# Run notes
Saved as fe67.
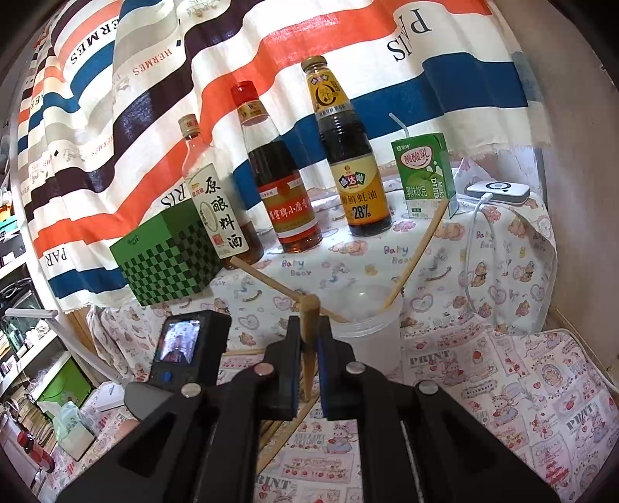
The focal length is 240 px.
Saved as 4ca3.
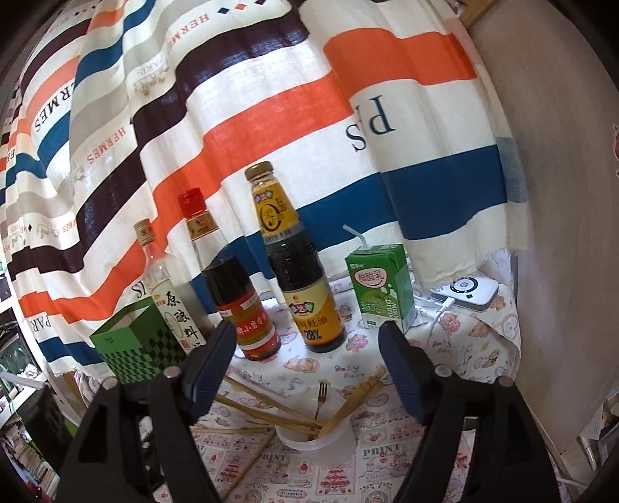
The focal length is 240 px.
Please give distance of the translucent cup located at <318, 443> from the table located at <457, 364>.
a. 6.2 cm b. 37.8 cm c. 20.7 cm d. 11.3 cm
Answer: c
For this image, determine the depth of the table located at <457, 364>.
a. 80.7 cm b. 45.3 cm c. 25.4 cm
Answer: c
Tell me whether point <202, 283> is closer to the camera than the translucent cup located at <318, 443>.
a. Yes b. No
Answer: b
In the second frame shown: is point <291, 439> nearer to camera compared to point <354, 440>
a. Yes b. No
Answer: a
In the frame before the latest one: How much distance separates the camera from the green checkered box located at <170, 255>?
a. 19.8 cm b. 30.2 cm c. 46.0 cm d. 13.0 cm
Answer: b
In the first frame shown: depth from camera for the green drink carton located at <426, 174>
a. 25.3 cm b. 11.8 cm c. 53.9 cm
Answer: a
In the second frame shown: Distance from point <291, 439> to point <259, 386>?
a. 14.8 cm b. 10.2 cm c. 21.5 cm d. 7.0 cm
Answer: b
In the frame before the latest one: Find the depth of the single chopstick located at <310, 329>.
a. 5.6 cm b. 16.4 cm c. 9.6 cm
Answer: c
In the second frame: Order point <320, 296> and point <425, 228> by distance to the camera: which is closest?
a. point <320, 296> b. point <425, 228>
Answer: b
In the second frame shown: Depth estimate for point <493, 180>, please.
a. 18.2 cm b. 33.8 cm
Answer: a
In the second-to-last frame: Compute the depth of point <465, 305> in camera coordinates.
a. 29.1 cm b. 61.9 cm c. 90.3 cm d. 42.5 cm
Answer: a
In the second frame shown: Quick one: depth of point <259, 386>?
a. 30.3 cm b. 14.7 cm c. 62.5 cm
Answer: a
